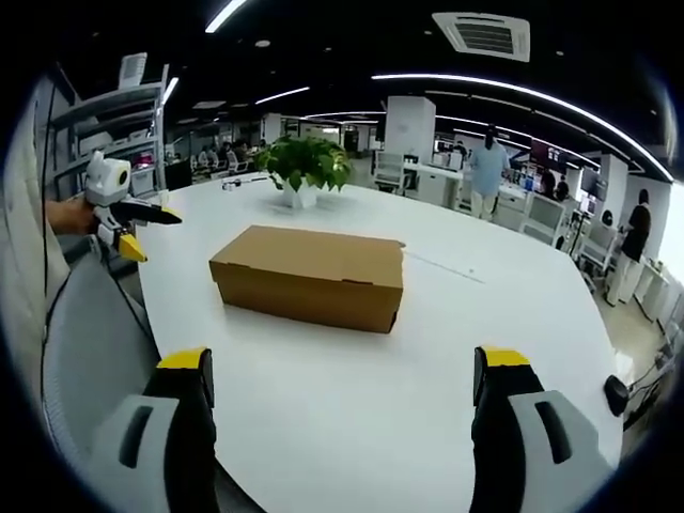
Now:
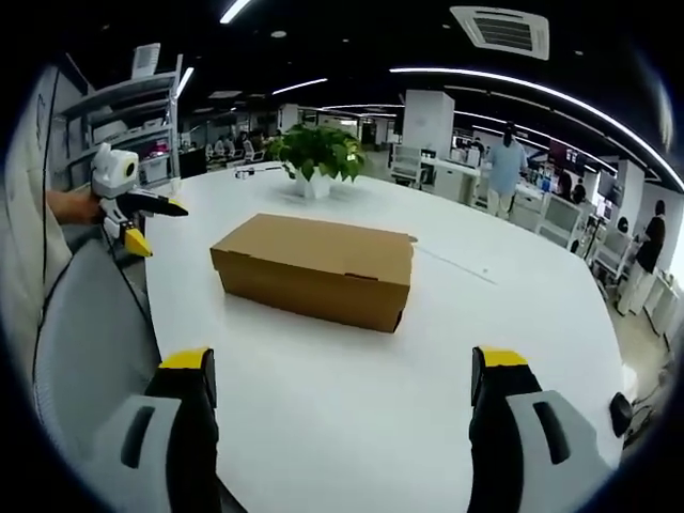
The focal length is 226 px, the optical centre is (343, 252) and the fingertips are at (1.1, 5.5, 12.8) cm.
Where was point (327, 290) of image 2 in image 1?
[323, 296]
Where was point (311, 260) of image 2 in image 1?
[307, 268]
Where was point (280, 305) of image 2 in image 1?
[278, 312]
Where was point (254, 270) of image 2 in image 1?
[253, 280]
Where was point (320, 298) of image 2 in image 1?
[317, 304]
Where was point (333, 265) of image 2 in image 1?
[329, 272]
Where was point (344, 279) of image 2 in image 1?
[340, 285]
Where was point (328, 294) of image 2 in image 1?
[325, 300]
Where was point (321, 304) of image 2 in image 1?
[318, 309]
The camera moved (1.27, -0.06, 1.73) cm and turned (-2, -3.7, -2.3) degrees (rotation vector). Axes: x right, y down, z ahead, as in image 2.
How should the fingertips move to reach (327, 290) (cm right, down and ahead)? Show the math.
Same point in image 1: (323, 296)
Lens distortion: small
Without the rotation = (323, 296) rotated by (2, 3.7, 2.3) degrees = (336, 287)
Shift in x = 336 - 327 = 9 px, too small to triangulate
Depth ≈ 29.1 cm
Right of the camera = (x - centre x) × depth / focal length = (327 - 343) × 29.1 / 226 = -2.1 cm
Down from the camera = (y - centre y) × depth / focal length = (290 - 252) × 29.1 / 226 = 4.9 cm
From the fingertips = (right, down, depth) - fingertips = (-2.1, 4.9, 29.1) - (1.1, 5.5, 12.8) = (-3.2, -0.6, 16.3) cm
Would the fingertips close on that exact spot? no
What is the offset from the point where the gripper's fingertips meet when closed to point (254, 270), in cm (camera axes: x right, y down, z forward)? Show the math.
Same point in image 1: (253, 280)
Lens distortion: too large to triangulate
Depth ≈ 30.7 cm
Right of the camera ≈ -12.7 cm
Down from the camera ≈ 2.6 cm
From the fingertips = (right, down, depth) - fingertips = (-12.7, 2.6, 30.7) - (1.1, 5.5, 12.8) = (-13.8, -2.9, 17.9) cm
Would the fingertips close on that exact spot? no
